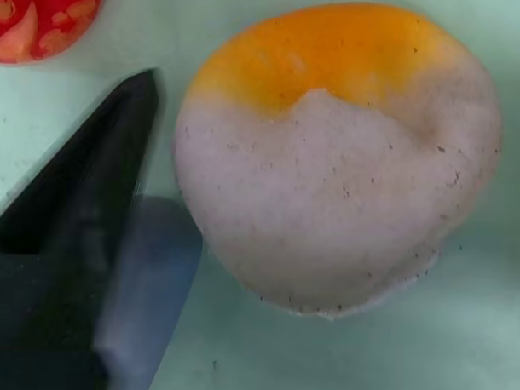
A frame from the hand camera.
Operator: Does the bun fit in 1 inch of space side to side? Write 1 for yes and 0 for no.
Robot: 0
